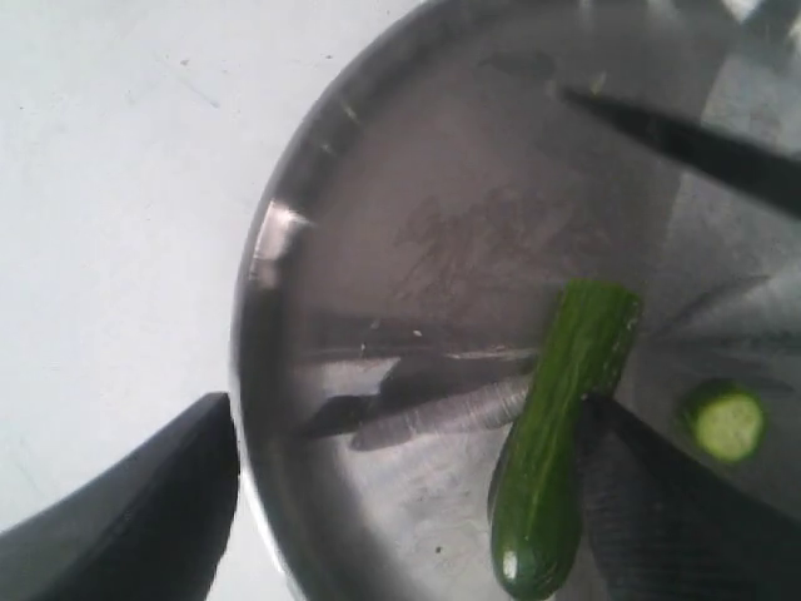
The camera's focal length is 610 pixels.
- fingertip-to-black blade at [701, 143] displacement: right 0.101 metres; up 0.039 metres; forward 0.112 metres
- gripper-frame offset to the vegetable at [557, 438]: right 0.041 metres; down 0.029 metres; forward 0.040 metres
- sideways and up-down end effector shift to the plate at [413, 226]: right 0.003 metres; up 0.013 metres
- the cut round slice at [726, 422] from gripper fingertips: 0.131 metres
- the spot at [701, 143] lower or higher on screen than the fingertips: higher
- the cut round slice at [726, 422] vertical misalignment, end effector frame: down 0.043 metres
